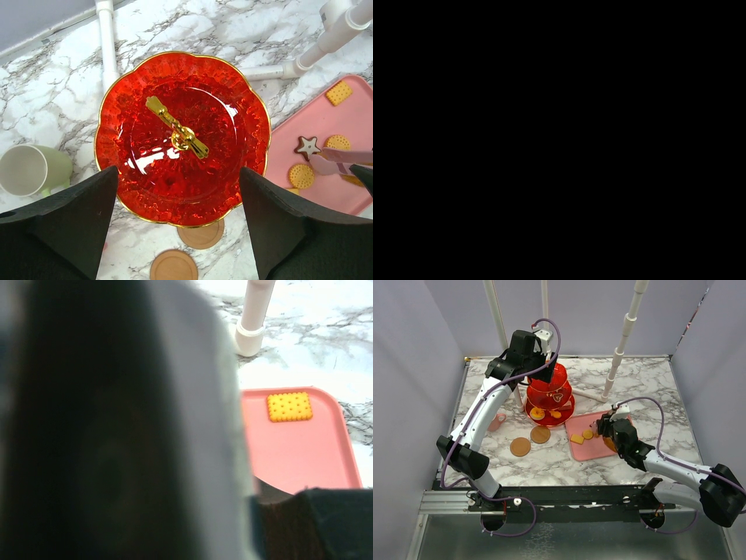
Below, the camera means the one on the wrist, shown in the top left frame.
Q1. How much reach is still needed along the approach axis to get level with the green mug near column 30, row 169, in cm?
A1. 14.5 cm

Q2. Would you say the red stand near column 221, row 105 is less than 6.3 cm from the gripper's fingertips? (yes/no)
A2. no

Q3. Is the target, the green mug near column 30, row 169, left or right of where the fingers are?
A3. left

